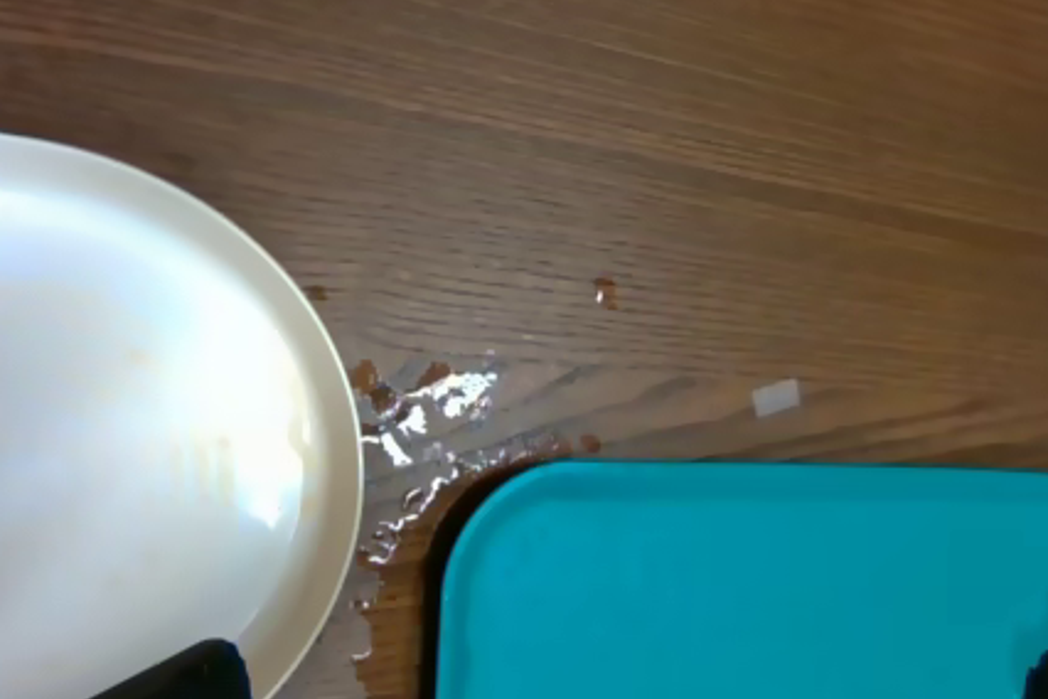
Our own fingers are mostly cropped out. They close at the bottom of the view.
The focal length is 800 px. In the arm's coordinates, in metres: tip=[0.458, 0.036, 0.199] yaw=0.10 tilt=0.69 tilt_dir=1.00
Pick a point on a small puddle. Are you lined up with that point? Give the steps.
Small puddle: at (424, 424)
Where the gripper would land if it went straight down: (360, 527)
Gap right in the picture ≈ 0.021 m
Gap up in the picture ≈ 0.037 m
Picture right, in the arm's axes = (cos(yaw), sin(yaw)) = (cos(0.10), sin(0.10)) = (0.995, 0.100)
Picture up, in the arm's axes = (-sin(yaw), cos(yaw)) = (-0.100, 0.995)
Move = gap right × picture right + gap up × picture up = 0.021 × (0.995, 0.100) + 0.037 × (-0.100, 0.995) = (0.017, 0.039) m
Target = tip + move = (0.458, 0.036) + (0.017, 0.039) = (0.475, 0.075) m
Distance to move = √(0.017² + 0.039²) = 0.043 m
Lined up (within 0.02 m)? 0.043 ≥ 0.02, so no
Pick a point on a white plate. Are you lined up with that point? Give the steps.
White plate: at (45, 424)
Where the gripper would land if it went straight down: (360, 527)
Gap right in the picture ≈ -0.091 m
Gap up in the picture ≈ 0.033 m
Picture right, in the arm's axes = (cos(yaw), sin(yaw)) = (cos(0.10), sin(0.10)) = (0.995, 0.100)
Picture up, in the arm's axes = (-sin(yaw), cos(yaw)) = (-0.100, 0.995)
Move = gap right × picture right + gap up × picture up = -0.091 × (0.995, 0.100) + 0.033 × (-0.100, 0.995) = (-0.094, 0.024) m
Target = tip + move = (0.458, 0.036) + (-0.094, 0.024) = (0.364, 0.060) m
Distance to move = √((-0.094)² + 0.024²) = 0.097 m
Lined up (within 0.02 m)? 0.097 ≥ 0.02, so no
